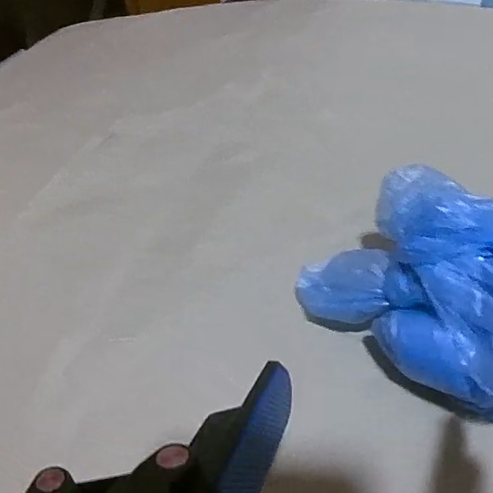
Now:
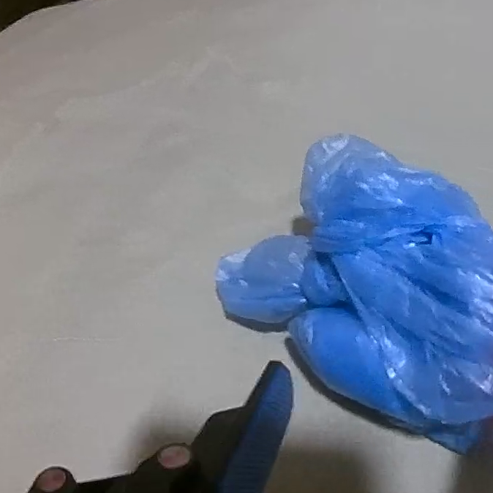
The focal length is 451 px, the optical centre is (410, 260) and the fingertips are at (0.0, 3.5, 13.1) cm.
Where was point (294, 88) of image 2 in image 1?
[342, 112]
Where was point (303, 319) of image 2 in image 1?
[386, 319]
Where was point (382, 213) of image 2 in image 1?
[457, 232]
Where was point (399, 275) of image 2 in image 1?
[472, 282]
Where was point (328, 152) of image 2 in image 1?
[405, 179]
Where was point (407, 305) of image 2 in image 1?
[479, 306]
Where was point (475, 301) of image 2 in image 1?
out of view
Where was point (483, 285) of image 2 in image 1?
out of view
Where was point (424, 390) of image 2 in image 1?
[489, 375]
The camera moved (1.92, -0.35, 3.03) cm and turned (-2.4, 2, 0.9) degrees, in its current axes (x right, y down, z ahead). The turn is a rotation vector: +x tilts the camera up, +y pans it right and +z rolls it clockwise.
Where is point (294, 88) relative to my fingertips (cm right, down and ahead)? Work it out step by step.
Match in image 1: (342, 112)
Lens distortion: too large to triangulate
Estimated depth ≈ 26.6 cm
Right of the camera ≈ -7.4 cm
Down from the camera ≈ -11.0 cm
From the fingertips = (right, down, depth) - fingertips = (-7.4, -11.0, 26.6) - (0.0, 3.5, 13.1) = (-7.4, -14.5, 13.5) cm
Between the fingers? no
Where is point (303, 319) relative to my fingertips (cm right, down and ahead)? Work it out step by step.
Match in image 1: (386, 319)
Lens distortion: small
Corrected for the turn = (386, 319) rotated by (2.4, -2, -0.9) degrees = (371, 300)
Shift in x = 371 - 303 = 68 px
Pixels from centre = 371 - 410 = -39 px
Depth = (focal length × move right - pixels from centre × move ahead) / shift = (451 × 1.92 - (-39) × 3.03) / 68 = (865.92 - (-118.17)) / 68 = 984.09 / 68 = 14.5 cm
Right of the camera = (x - centre x) × depth / focal length = (303 - 410) × 14.5 / 451 = -3.4 cm
Down from the camera = (y - centre y) × depth / focal length = (319 - 260) × 14.5 / 451 = 1.9 cm
From the fingertips = (right, down, depth) - fingertips = (-3.4, 1.9, 14.5) - (0.0, 3.5, 13.1) = (-3.4, -1.6, 1.4) cm
Between the fingers? no
